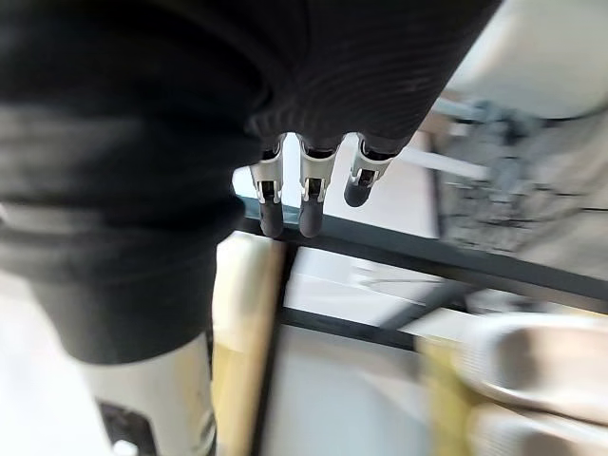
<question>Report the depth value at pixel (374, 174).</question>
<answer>Approximately 14.4 cm</answer>
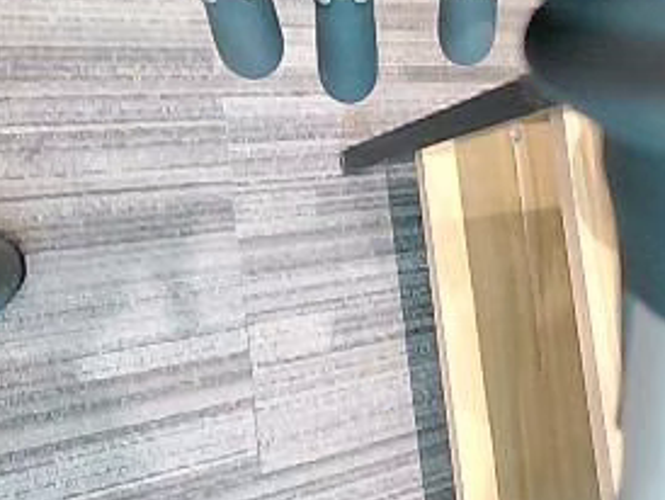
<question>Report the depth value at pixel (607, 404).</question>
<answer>Approximately 41.5 cm</answer>
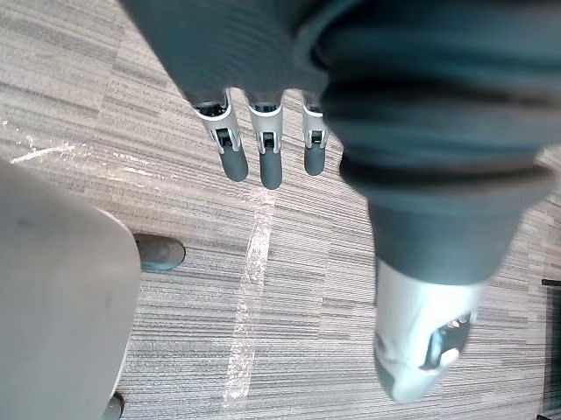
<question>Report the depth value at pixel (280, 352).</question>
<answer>Approximately 60.6 cm</answer>
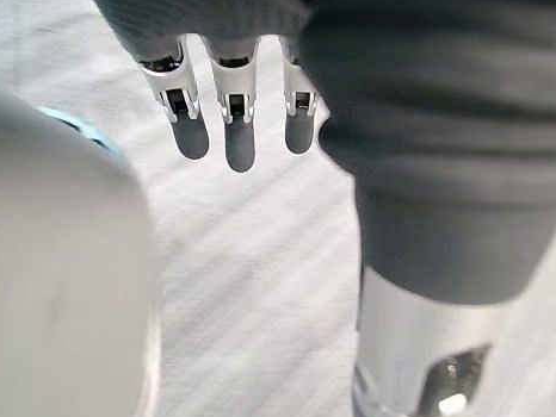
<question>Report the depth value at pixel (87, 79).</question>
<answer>Approximately 54.6 cm</answer>
